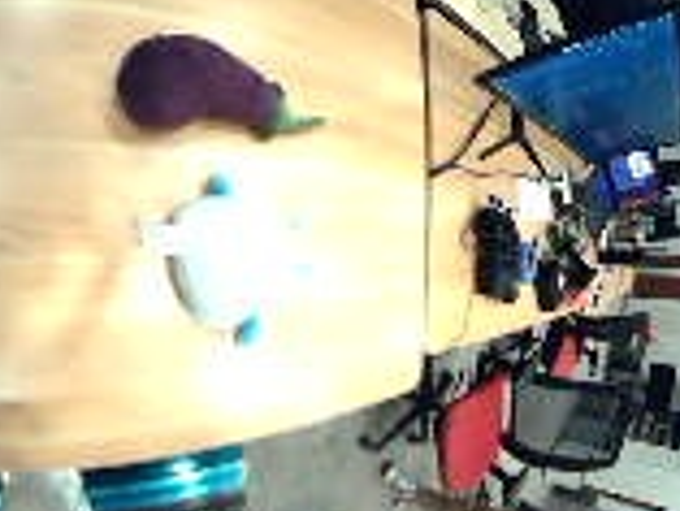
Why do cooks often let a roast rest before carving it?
Resting helps the meat keep more of its juices when it is cut.
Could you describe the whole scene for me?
A light wooden table holds a purple eggplant and a very brightly lit white object with blue parts. Beyond it is another wooden surface cluttered with dark equipment, along with a large blue panel. Chairs, including one with red on it, stand on the grey floor, and the room looks like a busy workspace.
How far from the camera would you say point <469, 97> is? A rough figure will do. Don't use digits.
six hundred seventy-nine millimetres
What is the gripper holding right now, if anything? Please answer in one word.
Nothing
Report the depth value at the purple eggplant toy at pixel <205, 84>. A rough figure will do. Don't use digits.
two hundred fifty-seven millimetres
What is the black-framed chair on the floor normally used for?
It is normally used for sitting on, for example while working at a desk.
